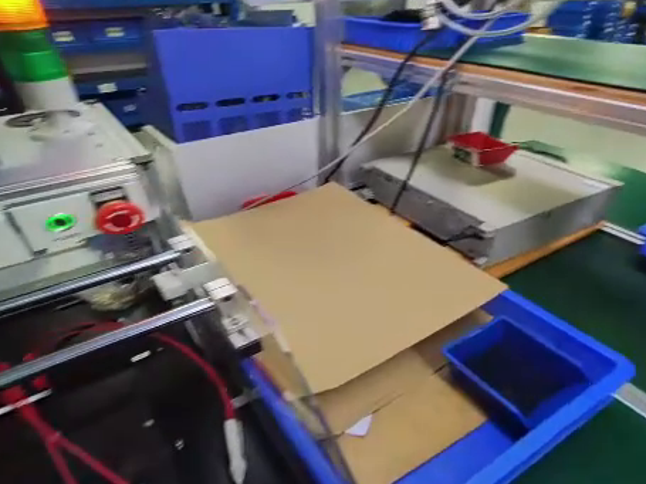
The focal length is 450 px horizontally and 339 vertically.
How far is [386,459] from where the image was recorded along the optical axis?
55.6cm

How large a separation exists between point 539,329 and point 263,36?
2.595ft

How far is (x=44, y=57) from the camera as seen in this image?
0.409 metres

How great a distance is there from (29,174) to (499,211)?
2.482 feet

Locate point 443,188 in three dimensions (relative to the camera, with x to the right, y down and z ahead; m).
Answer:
(0.259, -0.156, 0.936)

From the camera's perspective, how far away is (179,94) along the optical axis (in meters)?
0.778

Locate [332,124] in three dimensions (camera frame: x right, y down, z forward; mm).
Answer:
(24, -347, 942)

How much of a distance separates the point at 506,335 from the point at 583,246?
52.4 centimetres

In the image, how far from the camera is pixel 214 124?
0.874m

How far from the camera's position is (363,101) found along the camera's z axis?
1134mm

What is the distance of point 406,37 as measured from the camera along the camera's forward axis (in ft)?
2.240

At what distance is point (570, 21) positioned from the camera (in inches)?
204.04

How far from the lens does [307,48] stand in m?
0.839

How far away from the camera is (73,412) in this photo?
0.653 m

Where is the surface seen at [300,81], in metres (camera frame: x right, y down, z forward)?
(-0.048, -0.464, 0.905)

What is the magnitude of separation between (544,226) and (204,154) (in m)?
0.712

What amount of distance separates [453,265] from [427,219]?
0.277m
